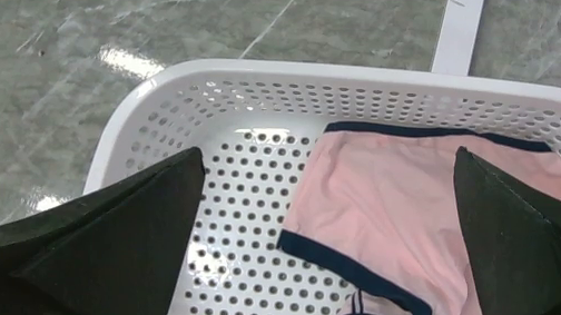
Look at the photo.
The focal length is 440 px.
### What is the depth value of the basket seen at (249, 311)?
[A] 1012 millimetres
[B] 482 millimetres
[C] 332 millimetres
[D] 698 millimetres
[C]

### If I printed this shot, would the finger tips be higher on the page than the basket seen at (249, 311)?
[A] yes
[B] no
[A]

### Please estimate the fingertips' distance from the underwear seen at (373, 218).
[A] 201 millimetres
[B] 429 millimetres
[A]

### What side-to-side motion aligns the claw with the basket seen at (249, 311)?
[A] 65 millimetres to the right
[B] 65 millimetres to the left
[B]

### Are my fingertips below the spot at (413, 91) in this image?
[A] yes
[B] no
[A]

